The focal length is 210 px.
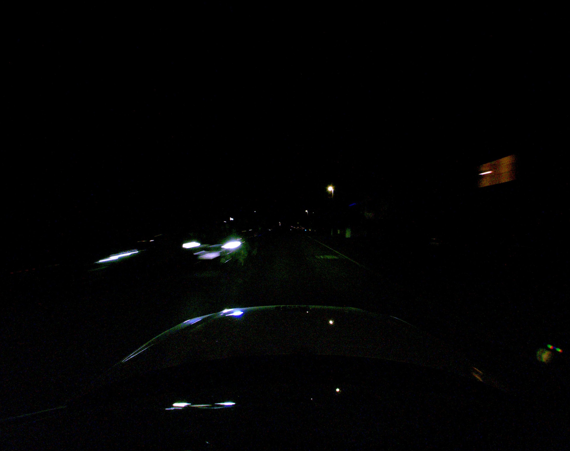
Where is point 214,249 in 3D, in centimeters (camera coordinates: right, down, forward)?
(-263, 87, 756)

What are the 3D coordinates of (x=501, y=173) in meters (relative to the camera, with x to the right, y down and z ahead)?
(9.84, -2.33, 9.89)

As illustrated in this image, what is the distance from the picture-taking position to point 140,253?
21.6 feet

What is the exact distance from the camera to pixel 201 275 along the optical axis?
260 inches

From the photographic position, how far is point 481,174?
41.1 ft

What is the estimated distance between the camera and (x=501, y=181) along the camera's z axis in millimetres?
9898

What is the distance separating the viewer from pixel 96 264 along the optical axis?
203 inches

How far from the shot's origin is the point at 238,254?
7716 millimetres

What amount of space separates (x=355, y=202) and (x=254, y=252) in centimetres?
2120

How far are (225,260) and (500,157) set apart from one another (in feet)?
42.8

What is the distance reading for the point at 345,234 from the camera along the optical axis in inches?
1030

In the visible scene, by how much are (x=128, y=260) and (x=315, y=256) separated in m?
7.22

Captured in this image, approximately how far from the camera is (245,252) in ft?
27.5

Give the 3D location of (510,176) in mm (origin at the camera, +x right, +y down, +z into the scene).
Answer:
(9875, -2123, 9517)

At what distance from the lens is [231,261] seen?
25.7ft
